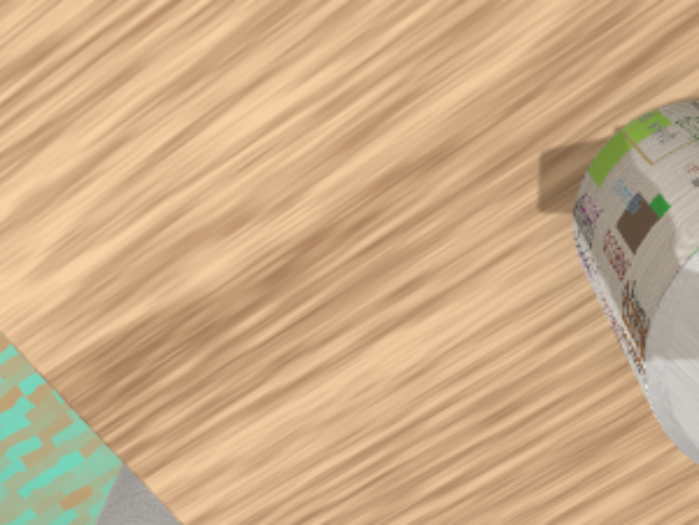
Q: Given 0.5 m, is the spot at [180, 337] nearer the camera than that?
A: Yes
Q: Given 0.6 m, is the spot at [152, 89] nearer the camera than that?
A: Yes
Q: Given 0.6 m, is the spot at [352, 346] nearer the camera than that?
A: Yes
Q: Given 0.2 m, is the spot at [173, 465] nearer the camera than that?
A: No
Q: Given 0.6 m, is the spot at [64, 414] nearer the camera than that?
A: No
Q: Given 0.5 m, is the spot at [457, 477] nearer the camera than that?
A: Yes
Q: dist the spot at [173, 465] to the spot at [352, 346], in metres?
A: 0.080 m
